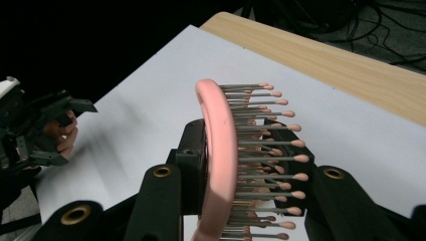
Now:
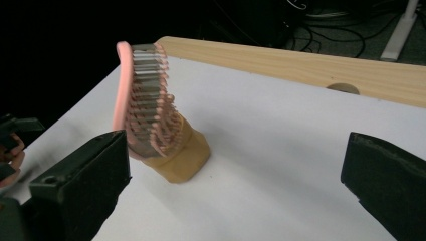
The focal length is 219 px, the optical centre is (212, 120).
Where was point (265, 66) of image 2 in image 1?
[350, 79]
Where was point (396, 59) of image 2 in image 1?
out of view
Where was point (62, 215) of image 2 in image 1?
on the gripper
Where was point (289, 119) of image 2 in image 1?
[385, 166]
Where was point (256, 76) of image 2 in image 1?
[342, 95]
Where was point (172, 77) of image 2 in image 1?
[233, 71]
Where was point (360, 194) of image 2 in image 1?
on the gripper
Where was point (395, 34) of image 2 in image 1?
out of view
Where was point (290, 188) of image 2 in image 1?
out of view
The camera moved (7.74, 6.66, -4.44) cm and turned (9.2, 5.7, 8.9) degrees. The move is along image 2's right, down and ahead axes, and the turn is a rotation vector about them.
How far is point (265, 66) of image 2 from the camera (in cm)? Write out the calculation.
Match in image 1: (350, 79)
Lens distortion: small
Without the rotation = (350, 79) rotated by (-9.2, -5.7, -8.9) degrees = (314, 98)
Parallax in x = 314 - 265 = 49 px
Pixels from centre = 314 - 212 = 102 px
Depth = (focal length · move right - pixels from centre · move ahead) / parallax = (219 · 7.74 - 102 · (-4.44)) / 49 = (1695.06 - (-452.88)) / 49 = 2147.94 / 49 = 43.8 cm
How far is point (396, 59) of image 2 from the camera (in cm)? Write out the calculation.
Match in image 1: out of view, so can't triangulate
Estimated depth ≈ 108.9 cm
